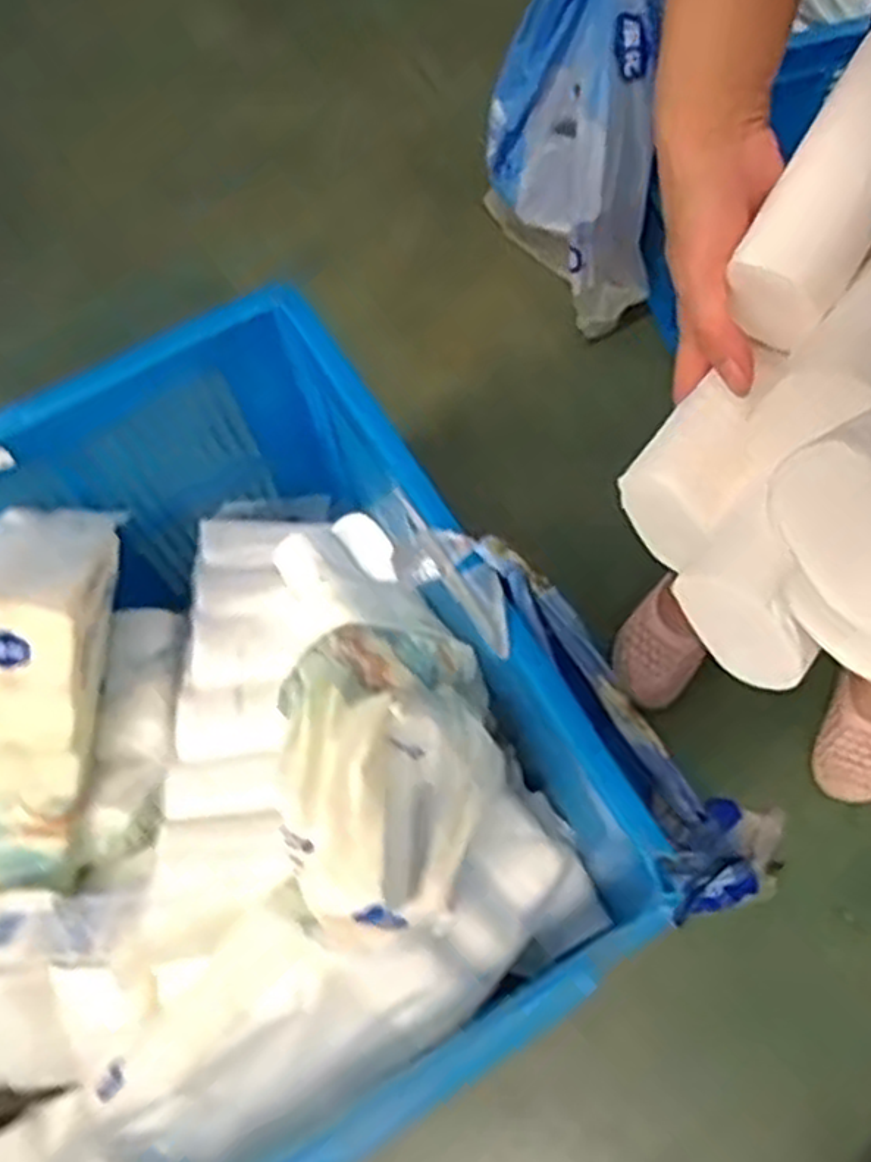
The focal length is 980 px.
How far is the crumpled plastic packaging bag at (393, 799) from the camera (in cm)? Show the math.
Edge pixels: (391, 629), (391, 932)
True span: about 21.3 cm
Span in pixels = 932 - 629 = 303 px
Distance = focal length * true span / span in pixels = 980 * 21.3 / 303 = 68.9 cm
